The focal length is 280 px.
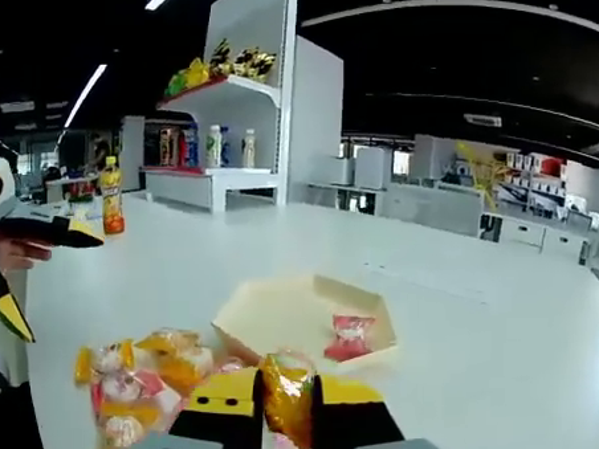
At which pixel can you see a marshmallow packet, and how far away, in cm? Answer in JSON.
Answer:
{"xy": [285, 396], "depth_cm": 8.8}

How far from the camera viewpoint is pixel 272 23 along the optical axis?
1.11m

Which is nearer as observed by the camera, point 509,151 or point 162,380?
point 162,380

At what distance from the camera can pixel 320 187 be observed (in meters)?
3.06

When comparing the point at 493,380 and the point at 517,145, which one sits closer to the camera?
the point at 493,380

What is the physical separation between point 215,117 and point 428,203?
1128 mm

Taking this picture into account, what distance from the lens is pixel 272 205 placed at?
126.8 centimetres

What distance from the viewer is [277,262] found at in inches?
21.98

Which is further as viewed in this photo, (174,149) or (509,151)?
(509,151)

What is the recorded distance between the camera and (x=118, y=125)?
5.18 metres

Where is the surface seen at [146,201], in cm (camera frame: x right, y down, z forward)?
(-75.8, -12.0, 123.6)

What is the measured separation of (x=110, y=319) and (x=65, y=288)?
0.16m

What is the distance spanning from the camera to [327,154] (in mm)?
3415

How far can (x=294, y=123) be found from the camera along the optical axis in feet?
9.39

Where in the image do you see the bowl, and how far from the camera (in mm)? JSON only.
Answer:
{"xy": [248, 311], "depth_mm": 338}

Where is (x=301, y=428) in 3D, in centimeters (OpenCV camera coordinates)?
(0.2, 7.3, 8.1)

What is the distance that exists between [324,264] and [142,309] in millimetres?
357

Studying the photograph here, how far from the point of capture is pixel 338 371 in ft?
0.76

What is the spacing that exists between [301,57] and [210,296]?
3.16 m
